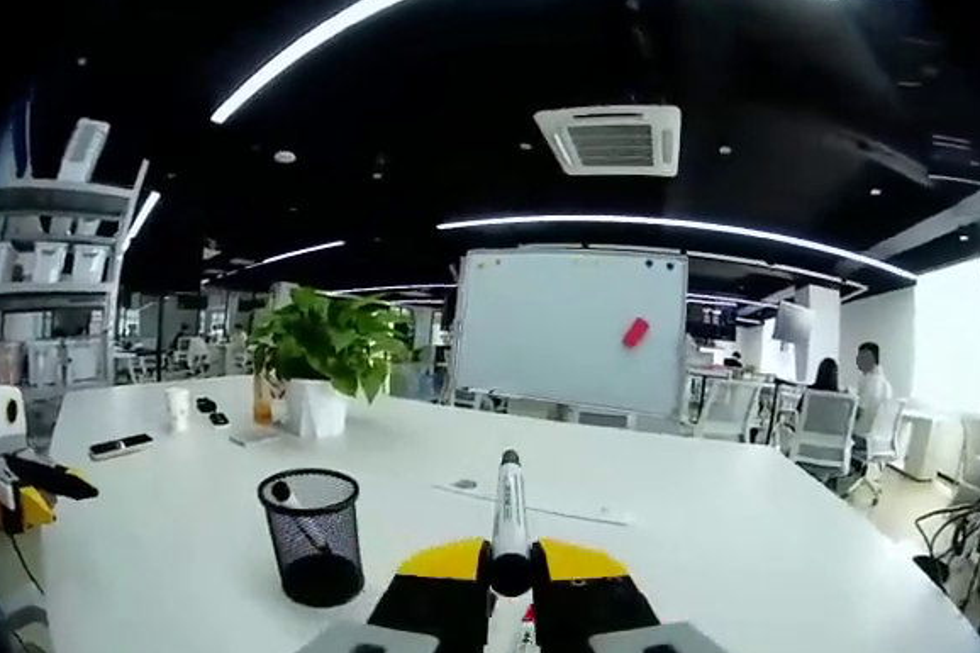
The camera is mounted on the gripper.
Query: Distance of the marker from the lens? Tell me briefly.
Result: Depth: 13.0 cm.
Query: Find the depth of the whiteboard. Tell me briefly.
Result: Close to 131.2 cm.
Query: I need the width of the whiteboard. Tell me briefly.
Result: Close to 60.3 cm.
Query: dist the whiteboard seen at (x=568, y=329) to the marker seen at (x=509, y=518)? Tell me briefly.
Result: That's roughly 123.7 cm.
